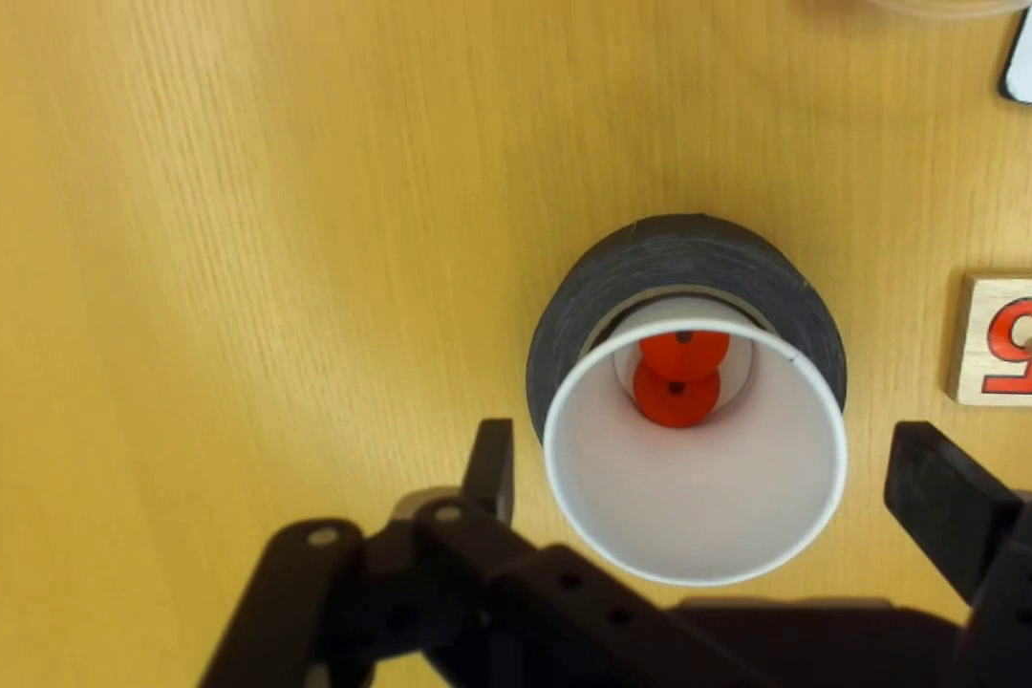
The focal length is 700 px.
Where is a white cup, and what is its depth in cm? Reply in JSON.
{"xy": [698, 503], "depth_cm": 25.3}
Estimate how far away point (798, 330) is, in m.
0.255
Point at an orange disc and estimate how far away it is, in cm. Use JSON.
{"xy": [677, 402], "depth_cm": 29.6}
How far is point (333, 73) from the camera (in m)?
0.294
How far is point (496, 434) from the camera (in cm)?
14.7
